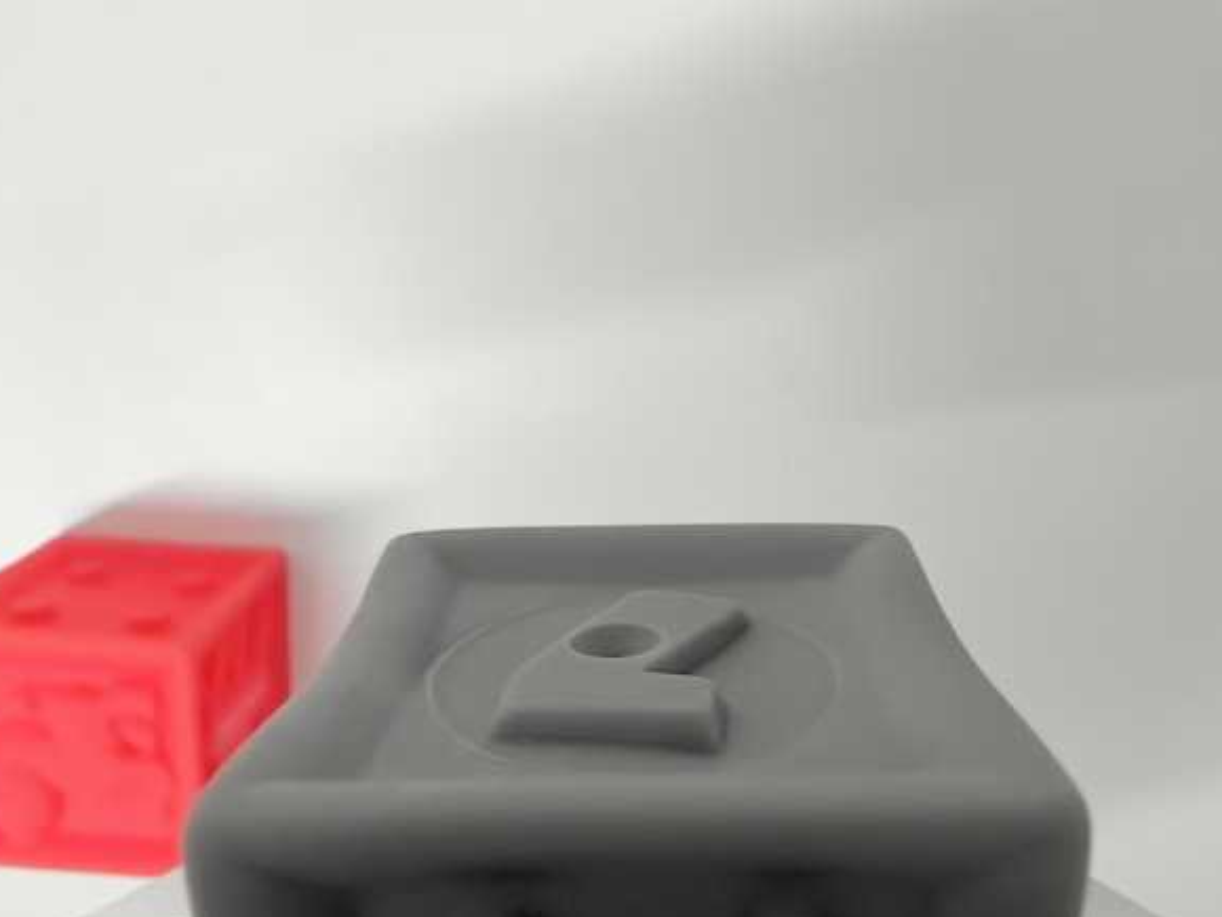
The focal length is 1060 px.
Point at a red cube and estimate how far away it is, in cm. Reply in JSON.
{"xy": [125, 658], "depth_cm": 20.9}
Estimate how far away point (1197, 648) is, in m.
0.261
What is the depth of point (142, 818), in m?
0.220
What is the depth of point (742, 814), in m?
0.069
